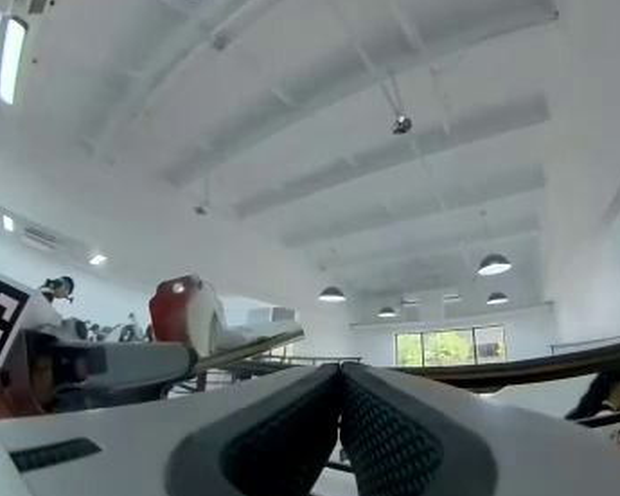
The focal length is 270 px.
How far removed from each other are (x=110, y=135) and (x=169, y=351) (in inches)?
172.20

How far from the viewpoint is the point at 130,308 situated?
6459mm

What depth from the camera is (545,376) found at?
0.643 m

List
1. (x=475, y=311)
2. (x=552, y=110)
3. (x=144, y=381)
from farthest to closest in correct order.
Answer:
(x=475, y=311)
(x=552, y=110)
(x=144, y=381)

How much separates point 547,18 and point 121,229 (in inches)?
290.23

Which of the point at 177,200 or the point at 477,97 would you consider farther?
the point at 177,200

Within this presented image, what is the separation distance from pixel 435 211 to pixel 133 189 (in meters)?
5.554

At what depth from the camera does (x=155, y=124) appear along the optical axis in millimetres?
3307

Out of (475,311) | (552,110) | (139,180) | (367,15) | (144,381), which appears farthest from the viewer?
(475,311)

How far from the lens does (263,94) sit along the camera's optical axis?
9.559ft

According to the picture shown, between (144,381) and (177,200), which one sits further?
(177,200)

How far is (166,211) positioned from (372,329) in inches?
230.89

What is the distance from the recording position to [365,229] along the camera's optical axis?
17.906 feet

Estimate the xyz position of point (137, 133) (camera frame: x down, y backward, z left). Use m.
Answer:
(-1.509, -3.281, 2.415)

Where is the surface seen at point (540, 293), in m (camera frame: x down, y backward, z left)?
(1.407, -5.915, -6.243)

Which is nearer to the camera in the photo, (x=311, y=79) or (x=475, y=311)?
(x=311, y=79)

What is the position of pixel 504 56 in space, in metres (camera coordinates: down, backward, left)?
(-2.083, -2.085, -2.086)

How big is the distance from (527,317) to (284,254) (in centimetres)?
683.3

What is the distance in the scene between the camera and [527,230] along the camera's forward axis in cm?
489.9

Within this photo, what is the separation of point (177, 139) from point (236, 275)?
346.6 centimetres

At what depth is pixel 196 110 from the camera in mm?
3128

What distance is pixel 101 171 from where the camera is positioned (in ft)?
13.004

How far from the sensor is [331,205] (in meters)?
5.177
